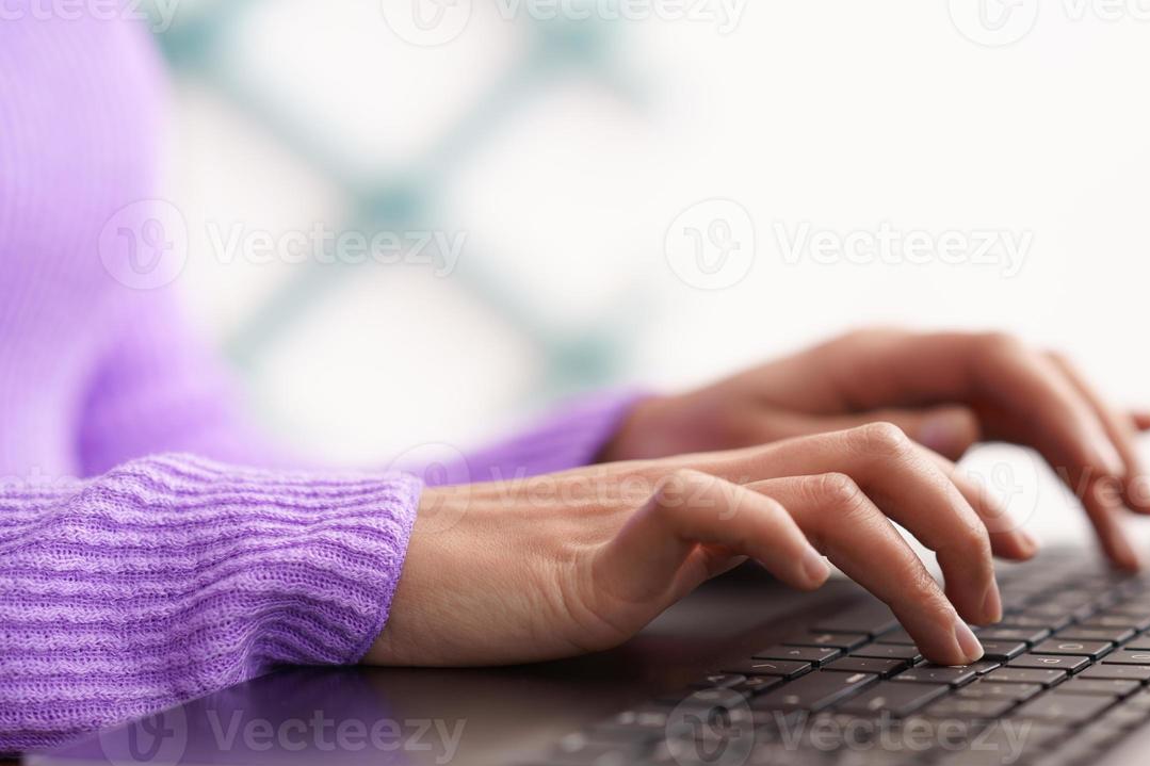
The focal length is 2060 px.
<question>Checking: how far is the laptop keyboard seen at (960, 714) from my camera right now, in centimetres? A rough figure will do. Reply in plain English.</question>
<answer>The laptop keyboard seen at (960, 714) has a depth from the camera of 44 centimetres.</answer>
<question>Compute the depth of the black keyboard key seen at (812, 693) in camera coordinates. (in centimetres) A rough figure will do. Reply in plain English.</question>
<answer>The camera sees the black keyboard key seen at (812, 693) at a depth of 46 centimetres.</answer>
